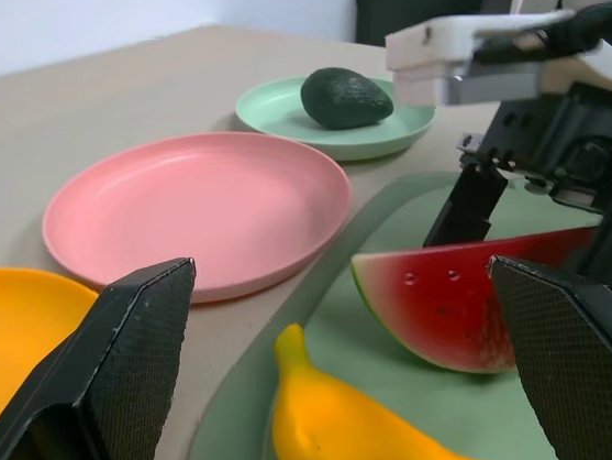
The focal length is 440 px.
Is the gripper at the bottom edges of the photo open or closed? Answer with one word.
Open

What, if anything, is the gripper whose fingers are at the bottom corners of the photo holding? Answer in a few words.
Nothing

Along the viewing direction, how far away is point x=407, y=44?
5.8 inches.

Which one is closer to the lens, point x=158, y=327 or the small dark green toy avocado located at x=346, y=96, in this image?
Point x=158, y=327.

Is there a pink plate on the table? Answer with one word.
Yes

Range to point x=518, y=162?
6.3 inches.

